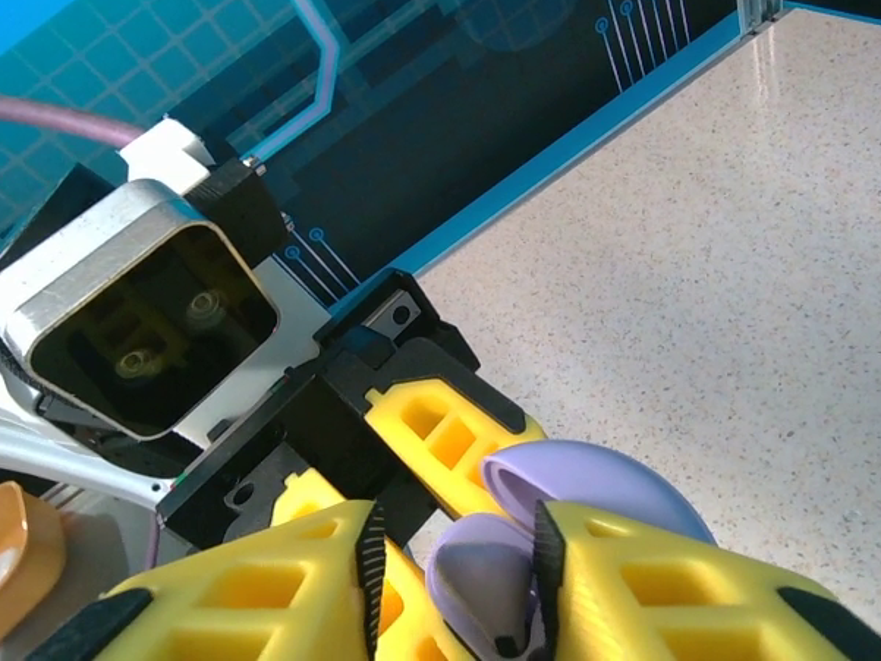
Input: Robot, how far up or down in your own frame do you need to shift to line up with the open lid at x=603, y=482?
Output: 0.8 cm up
Input: Left of the end effector or right of it, where's the open lid at x=603, y=482?
a) left
b) right
Output: b
Input: Camera frame question: should the TCP go up or down to point at the earbud at x=485, y=585?
a) up
b) down
Output: b
